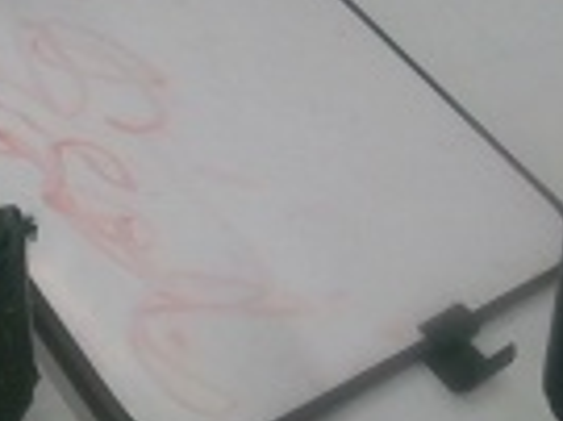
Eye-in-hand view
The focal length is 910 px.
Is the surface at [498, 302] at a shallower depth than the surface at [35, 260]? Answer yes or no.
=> no
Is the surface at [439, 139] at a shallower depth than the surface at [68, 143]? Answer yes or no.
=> no
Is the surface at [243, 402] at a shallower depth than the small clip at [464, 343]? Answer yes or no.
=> yes
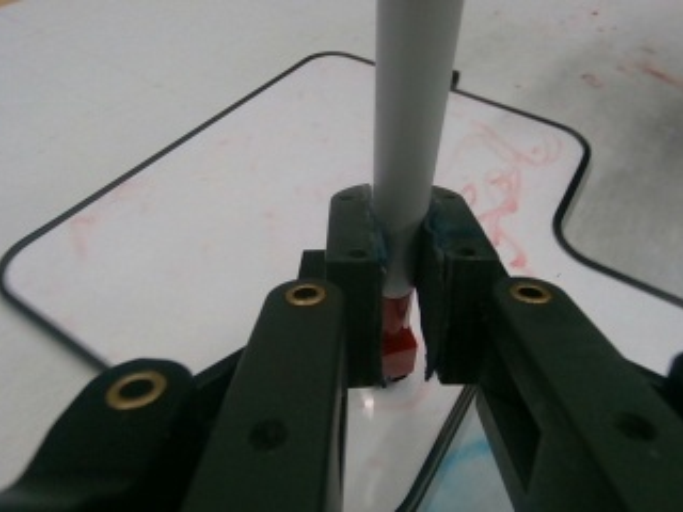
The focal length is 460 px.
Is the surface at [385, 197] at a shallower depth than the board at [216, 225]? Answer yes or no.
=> yes
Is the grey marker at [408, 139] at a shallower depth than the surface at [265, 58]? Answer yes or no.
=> yes
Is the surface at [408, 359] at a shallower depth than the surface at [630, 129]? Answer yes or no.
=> yes
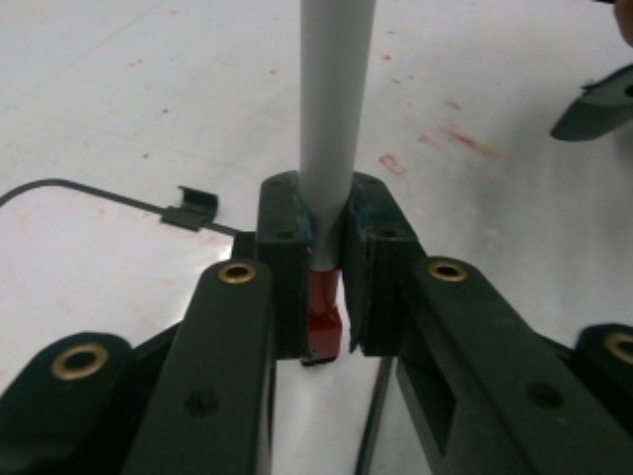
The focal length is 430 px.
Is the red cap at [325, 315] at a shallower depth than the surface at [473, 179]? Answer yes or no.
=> yes
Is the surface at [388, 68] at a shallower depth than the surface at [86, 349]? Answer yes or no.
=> no
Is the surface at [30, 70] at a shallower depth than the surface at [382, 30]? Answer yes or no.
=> yes
